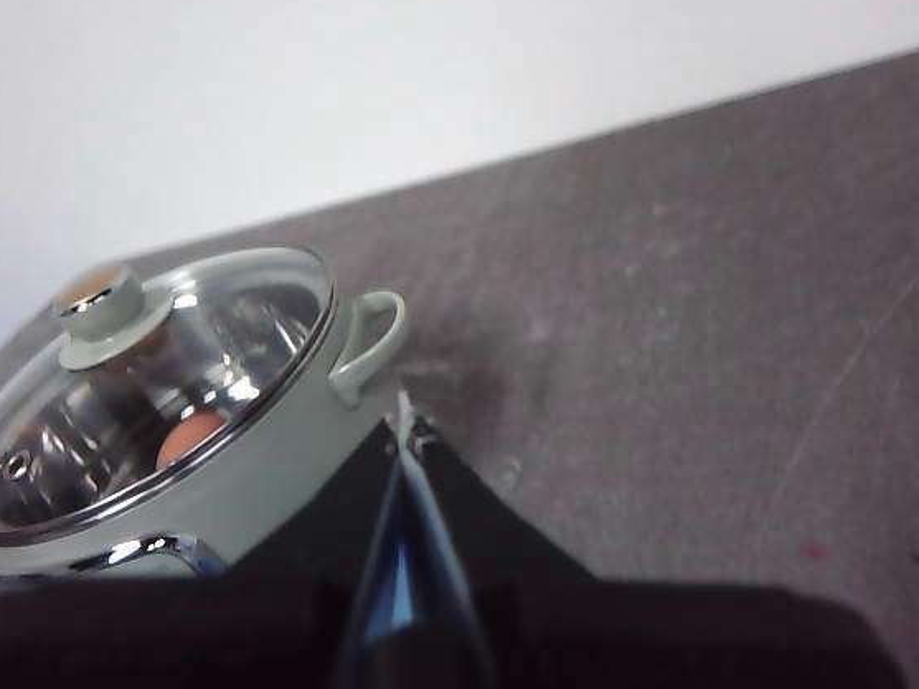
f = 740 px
lateral and vertical fingertip move to the lid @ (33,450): 223 millimeters to the left, 181 millimeters down
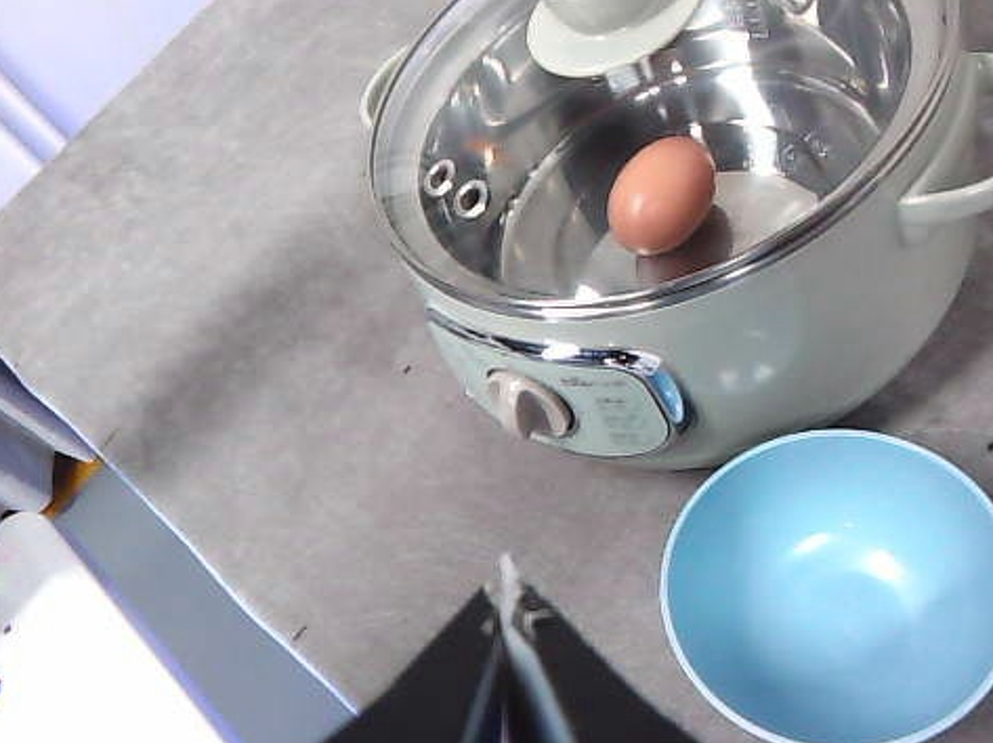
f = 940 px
lateral and vertical fingertip move to the lid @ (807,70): 139 millimeters to the right, 67 millimeters up
